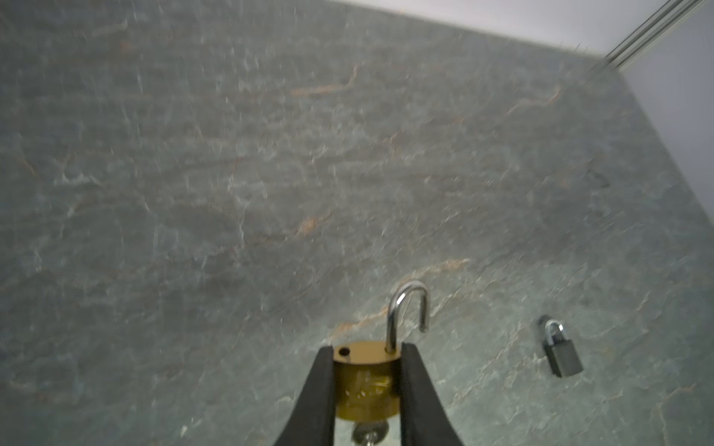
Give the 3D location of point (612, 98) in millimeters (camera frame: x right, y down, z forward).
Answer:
(507, -229, 506)

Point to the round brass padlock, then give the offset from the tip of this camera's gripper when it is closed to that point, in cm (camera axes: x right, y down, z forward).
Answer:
(367,380), offset (0.3, -0.5, -1.8)

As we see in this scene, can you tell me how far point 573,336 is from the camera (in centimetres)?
28.7

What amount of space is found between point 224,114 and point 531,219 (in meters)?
0.400

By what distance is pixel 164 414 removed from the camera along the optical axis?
0.183 metres

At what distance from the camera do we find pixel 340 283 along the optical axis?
246 millimetres

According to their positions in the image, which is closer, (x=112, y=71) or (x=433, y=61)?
(x=112, y=71)

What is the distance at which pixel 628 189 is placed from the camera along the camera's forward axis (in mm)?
410

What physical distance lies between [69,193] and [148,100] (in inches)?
4.39

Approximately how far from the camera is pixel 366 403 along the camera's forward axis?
0.076 metres

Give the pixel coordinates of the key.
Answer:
(369, 429)

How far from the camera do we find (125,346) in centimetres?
19.1

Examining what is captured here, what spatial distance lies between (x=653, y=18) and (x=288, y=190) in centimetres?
82.4

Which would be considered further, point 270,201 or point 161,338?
point 270,201

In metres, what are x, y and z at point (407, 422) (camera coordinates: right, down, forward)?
(0.012, 0.049, 0.064)

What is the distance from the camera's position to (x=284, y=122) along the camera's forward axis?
0.297 m

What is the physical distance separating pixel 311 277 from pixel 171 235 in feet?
0.429

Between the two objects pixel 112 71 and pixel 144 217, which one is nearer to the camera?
pixel 144 217

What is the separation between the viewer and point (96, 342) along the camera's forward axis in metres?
0.188
